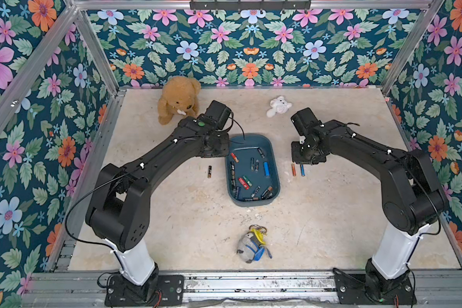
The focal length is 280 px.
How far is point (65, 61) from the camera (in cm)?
94.4
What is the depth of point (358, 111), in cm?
115.2
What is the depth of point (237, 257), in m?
0.803
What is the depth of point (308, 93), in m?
1.228
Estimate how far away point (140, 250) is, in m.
0.579
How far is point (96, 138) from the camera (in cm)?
113.2
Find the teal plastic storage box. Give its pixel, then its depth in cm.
(252, 165), 98.2 cm
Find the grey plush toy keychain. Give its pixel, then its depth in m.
(251, 247), 0.778 m
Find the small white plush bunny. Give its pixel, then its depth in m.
(278, 105), 1.120 m
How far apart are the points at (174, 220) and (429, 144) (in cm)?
91.1
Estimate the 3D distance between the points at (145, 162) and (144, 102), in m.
0.717
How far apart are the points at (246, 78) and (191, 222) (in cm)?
63.3
